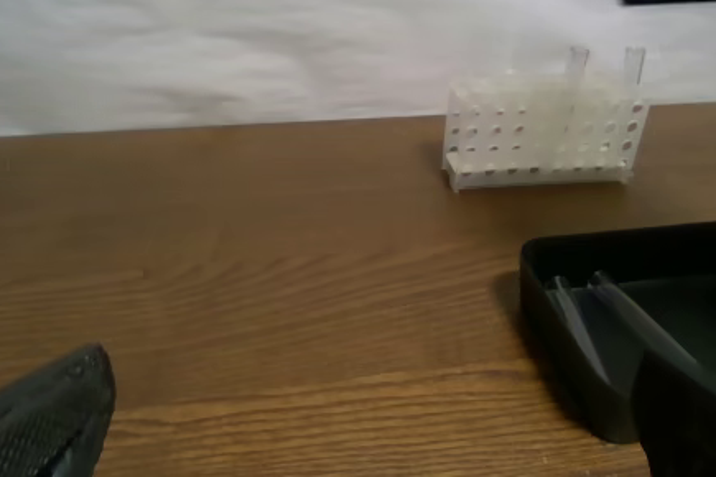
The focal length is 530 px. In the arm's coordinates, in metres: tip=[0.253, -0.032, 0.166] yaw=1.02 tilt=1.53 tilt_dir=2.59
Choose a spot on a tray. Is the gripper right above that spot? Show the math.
Tray: pixel (710, 321)
Where the gripper would land: below the picture
Error right in the picture ≈ 0.224 m
Error up in the picture ≈ 0.205 m
Picture right, in the arm's axes = (cos(yaw), sin(yaw)) = (cos(1.02), sin(1.02)) = (0.523, 0.852)
Picture up, in the arm's axes = (-sin(yaw), cos(yaw)) = (-0.852, 0.523)
Move = error right * picture right + error up * picture up = 0.224 * (0.523, 0.852) + 0.205 * (-0.852, 0.523) = (-0.058, 0.298) m
New position = tip + move = (0.253, -0.032) + (-0.058, 0.298) = (0.195, 0.266) m
Length of the move = sqrt((-0.058)^2 + 0.298^2) = 0.304 m
Lined up (within 0.02 m)? 0.304 >= 0.02, so no
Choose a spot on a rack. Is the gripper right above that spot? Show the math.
Rack: pixel (547, 132)
Where the gripper would land: below the picture
Error right in the picture ≈ 0.149 m
Error up in the picture ≈ 0.378 m
Picture right, in the arm's axes = (cos(yaw), sin(yaw)) = (cos(1.02), sin(1.02)) = (0.523, 0.852)
Picture up, in the arm's axes = (-sin(yaw), cos(yaw)) = (-0.852, 0.523)
Move = error right * picture right + error up * picture up = 0.149 * (0.523, 0.852) + 0.378 * (-0.852, 0.523) = (-0.244, 0.325) m
New position = tip + move = (0.253, -0.032) + (-0.244, 0.325) = (0.009, 0.293) m
Length of the move = sqrt((-0.244)^2 + 0.325^2) = 0.406 m
Lined up (within 0.02 m)? 0.406 >= 0.02, so no
